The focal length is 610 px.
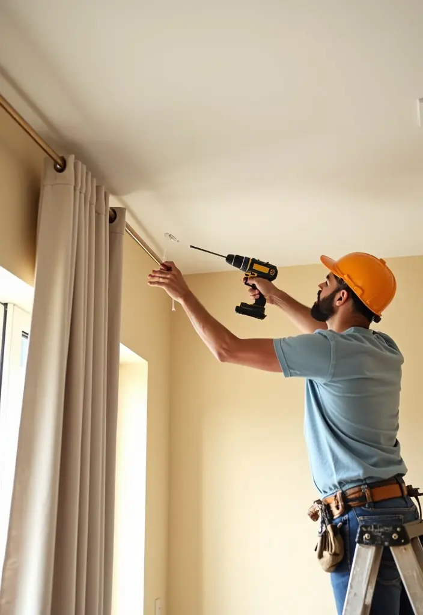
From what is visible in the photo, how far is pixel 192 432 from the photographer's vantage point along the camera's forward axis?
322 centimetres

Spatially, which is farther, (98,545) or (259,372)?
(259,372)

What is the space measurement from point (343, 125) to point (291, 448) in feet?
5.43

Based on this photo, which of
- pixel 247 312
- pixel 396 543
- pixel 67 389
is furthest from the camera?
pixel 247 312

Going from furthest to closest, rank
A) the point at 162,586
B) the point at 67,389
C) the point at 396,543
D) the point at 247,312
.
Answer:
the point at 162,586 → the point at 247,312 → the point at 67,389 → the point at 396,543

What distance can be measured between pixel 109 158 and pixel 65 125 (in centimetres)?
24

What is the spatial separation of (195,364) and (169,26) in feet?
6.54

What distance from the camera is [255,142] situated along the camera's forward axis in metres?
2.19

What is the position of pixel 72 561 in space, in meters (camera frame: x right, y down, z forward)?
(-0.40, 0.74, 1.77)

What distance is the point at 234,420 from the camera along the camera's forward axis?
319 cm

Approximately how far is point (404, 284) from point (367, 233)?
1.41 feet

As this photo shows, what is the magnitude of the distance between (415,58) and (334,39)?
10.6 inches

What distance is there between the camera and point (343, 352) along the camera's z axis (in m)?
1.75

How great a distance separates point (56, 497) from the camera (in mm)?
1736

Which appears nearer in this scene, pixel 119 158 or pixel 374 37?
pixel 374 37

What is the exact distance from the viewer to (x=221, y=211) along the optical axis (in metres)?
2.71

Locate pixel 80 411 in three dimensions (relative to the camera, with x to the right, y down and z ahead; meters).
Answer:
(-0.41, 0.33, 1.91)

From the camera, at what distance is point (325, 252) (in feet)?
10.4

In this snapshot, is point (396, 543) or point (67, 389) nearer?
point (396, 543)

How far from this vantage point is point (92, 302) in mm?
2098

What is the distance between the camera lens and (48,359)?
1.85 m

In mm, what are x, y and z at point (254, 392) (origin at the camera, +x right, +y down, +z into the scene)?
(226, 448, 3207)

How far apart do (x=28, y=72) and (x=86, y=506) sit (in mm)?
1338
